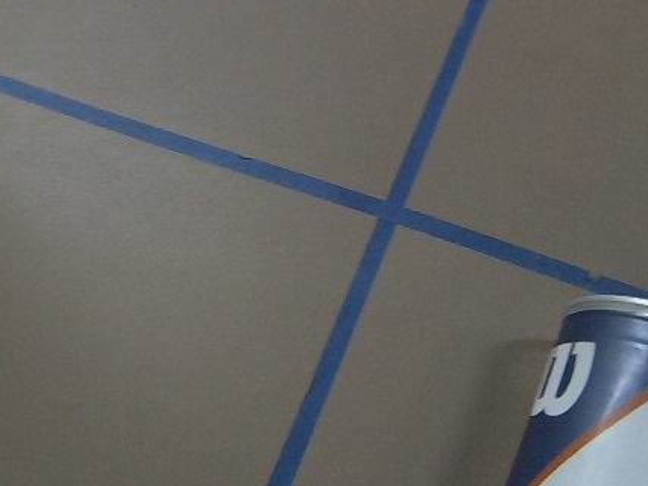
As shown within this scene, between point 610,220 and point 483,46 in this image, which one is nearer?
point 610,220

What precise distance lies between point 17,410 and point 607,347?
259 millimetres

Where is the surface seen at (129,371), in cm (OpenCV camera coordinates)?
(-9.1, 6.0, 33.2)

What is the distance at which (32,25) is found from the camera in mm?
409

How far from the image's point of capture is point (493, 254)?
347 millimetres

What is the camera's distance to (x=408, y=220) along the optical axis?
1.165 ft

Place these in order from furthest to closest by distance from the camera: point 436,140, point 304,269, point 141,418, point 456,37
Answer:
point 456,37
point 436,140
point 304,269
point 141,418

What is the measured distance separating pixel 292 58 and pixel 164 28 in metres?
0.078

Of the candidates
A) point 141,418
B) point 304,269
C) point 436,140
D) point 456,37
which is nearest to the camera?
point 141,418

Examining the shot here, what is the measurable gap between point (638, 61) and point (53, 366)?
0.343 meters

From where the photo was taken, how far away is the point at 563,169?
0.363m

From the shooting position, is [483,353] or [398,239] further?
[398,239]

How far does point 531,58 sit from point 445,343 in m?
0.170

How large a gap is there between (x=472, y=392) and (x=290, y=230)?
0.118 m

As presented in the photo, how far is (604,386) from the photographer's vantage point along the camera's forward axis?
257 millimetres

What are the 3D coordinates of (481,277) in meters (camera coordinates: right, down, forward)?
(0.077, 0.017, 0.343)

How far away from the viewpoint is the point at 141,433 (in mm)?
321

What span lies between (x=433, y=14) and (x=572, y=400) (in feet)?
0.778

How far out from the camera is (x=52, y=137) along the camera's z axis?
14.97 inches

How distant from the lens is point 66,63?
39.8cm

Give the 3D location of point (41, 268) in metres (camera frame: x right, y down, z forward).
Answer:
(-0.141, 0.012, 0.353)

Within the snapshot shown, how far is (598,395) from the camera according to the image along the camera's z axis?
0.843ft

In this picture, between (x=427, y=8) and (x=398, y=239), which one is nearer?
(x=398, y=239)
